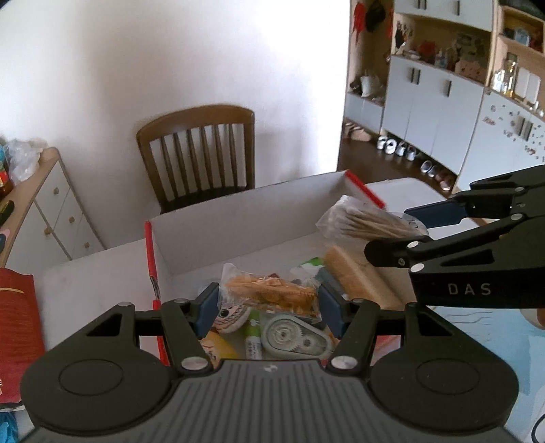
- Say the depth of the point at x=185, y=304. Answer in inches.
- 3.9 inches or so.
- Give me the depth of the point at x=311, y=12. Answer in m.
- 0.748 meters from the camera.
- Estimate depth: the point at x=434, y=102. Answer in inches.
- That's 63.3 inches.
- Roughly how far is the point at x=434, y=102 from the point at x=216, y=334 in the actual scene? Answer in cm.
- Around 227.6 centimeters, point to point.
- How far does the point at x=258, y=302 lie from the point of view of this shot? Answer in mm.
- It's 140 millimeters away.
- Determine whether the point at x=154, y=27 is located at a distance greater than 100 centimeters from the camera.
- no
